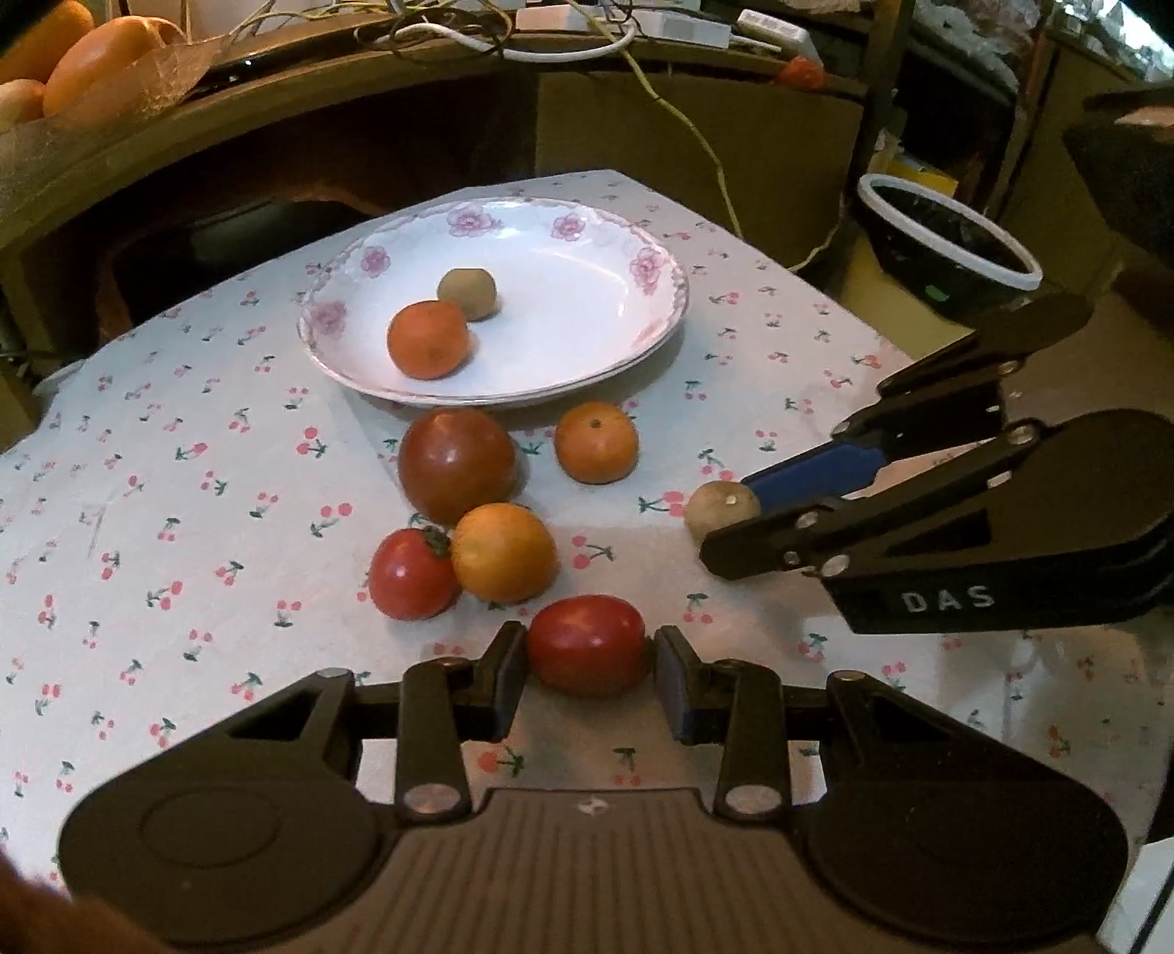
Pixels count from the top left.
teleop here, will the orange fruit at column 503, row 551 fit between the pads at 5 cm open? -> Yes
farther from camera: the dark tomato at column 585, row 643 or the white flowered plate? -> The white flowered plate
Straight-line distance, the dark tomato at column 585, row 643 to the white flowered plate at column 588, row 293? -> 20.0 cm
